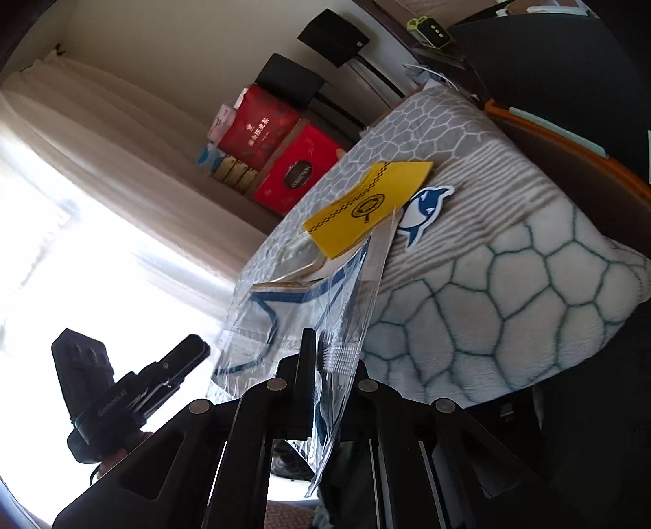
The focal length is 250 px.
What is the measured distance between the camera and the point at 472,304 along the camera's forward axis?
10.4 cm

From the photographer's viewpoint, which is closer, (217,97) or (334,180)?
(334,180)

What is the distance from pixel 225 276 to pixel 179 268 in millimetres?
146

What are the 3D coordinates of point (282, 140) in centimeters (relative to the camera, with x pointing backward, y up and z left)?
(-78.7, 45.3, 12.9)

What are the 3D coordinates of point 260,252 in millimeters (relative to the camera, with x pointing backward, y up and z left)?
(-558, 40, 134)

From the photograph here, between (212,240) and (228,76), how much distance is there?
2.840ft

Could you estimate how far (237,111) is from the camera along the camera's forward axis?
0.715m

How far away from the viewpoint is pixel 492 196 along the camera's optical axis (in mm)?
120

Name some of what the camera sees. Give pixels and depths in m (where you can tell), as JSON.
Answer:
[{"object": "yellow card", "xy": [366, 208], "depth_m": 0.225}, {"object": "bag", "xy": [301, 322]}, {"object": "blanket", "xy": [488, 309], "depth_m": 0.095}, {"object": "blue-and-white dolphin sticker", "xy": [423, 212], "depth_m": 0.168}]

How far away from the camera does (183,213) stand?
0.708 metres

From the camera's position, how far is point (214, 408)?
69 mm

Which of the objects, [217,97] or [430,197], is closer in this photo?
[430,197]

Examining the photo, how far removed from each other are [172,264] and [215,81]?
0.968m

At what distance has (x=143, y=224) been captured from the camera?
0.596 meters

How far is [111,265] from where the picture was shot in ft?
1.919

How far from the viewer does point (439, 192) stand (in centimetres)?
16.2

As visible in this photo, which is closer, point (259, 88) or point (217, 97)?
point (259, 88)

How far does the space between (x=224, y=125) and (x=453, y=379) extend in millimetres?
968
